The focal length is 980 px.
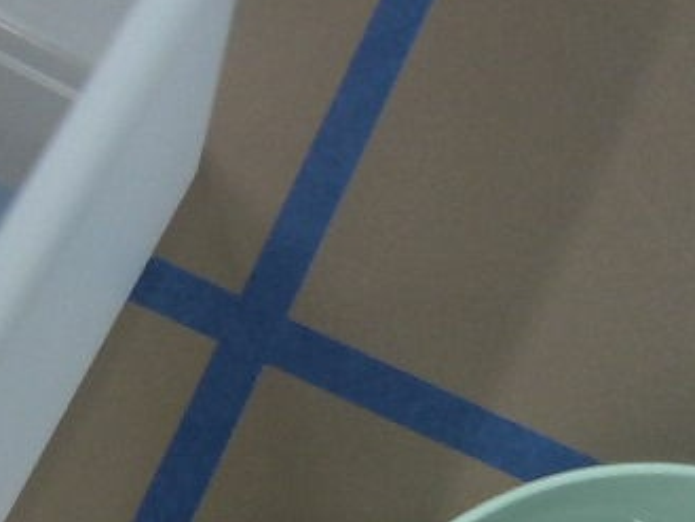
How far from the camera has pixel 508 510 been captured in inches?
6.15

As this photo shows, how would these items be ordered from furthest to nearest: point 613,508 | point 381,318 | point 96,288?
point 381,318, point 613,508, point 96,288

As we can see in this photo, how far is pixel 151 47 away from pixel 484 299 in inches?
4.51

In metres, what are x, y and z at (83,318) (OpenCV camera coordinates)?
(-0.039, 0.008, 0.145)

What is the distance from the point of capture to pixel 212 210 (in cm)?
19.2

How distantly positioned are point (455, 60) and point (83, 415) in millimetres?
102

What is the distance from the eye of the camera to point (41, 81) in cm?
19.2

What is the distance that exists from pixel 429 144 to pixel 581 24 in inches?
1.67

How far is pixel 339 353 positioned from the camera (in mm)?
189

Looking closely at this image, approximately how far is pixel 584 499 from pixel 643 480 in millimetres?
12

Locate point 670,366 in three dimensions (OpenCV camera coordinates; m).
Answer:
(0.065, 0.021, 0.197)

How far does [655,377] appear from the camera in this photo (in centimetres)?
19.6

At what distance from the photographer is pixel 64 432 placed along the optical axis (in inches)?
7.02

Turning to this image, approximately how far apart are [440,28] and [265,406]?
8.5cm

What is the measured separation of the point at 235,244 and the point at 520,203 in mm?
58

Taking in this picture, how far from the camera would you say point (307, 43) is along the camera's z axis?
0.664 feet

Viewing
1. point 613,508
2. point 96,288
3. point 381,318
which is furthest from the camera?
point 381,318

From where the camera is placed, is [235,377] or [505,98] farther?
[505,98]

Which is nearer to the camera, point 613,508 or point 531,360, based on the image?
point 613,508

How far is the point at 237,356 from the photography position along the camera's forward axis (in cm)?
18.6

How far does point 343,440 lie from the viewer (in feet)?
0.606

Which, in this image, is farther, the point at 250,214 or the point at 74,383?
the point at 250,214

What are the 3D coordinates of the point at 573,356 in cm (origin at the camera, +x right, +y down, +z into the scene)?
(4.5, 1.9, 19.5)
